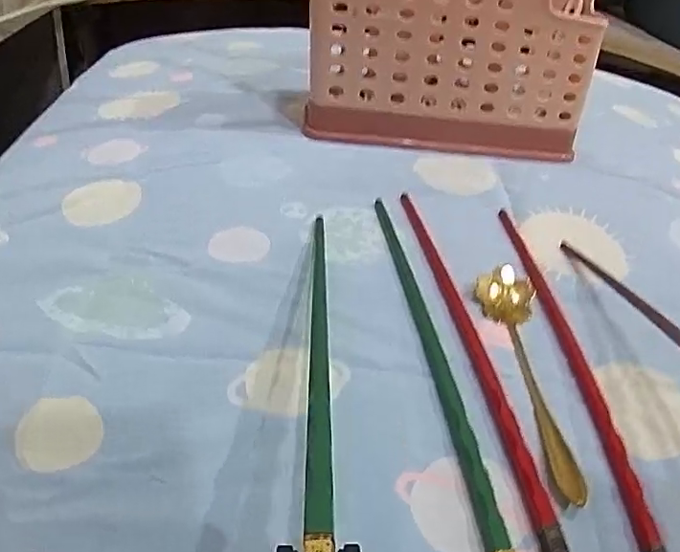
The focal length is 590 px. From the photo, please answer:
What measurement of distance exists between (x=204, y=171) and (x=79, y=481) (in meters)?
0.205

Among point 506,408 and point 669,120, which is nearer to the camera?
point 506,408

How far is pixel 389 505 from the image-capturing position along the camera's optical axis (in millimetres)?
179

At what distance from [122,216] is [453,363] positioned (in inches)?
7.27

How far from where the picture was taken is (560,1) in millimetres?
364

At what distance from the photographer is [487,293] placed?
258mm

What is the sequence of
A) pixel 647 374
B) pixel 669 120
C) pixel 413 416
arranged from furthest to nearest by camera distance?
1. pixel 669 120
2. pixel 647 374
3. pixel 413 416

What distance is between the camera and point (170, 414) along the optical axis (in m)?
0.201

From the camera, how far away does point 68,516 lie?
0.544 feet

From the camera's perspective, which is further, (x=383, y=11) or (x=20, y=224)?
(x=383, y=11)

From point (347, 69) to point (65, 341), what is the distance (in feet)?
0.750

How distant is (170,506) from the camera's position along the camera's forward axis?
0.566 feet

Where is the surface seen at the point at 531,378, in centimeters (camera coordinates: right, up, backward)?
(7.8, -3.9, -22.8)

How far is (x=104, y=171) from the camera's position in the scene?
334 mm

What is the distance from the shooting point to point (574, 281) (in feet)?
0.920

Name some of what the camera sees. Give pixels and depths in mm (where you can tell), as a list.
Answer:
- pink holder [442, 47]: 334 mm
- small gold spoon [537, 382]: 227 mm
- green chopstick [317, 401]

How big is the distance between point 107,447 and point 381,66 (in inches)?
10.52

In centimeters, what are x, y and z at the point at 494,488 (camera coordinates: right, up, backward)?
(5.4, -7.1, -18.7)
